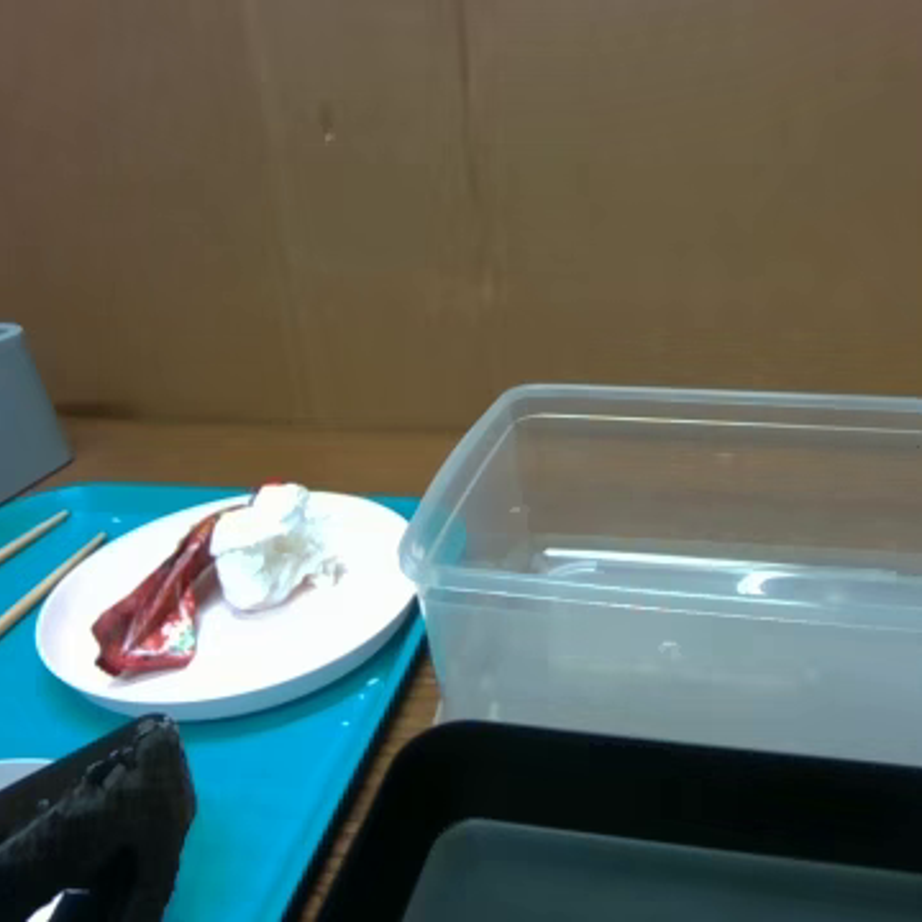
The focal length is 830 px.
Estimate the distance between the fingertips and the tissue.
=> My estimate: 0.364m.
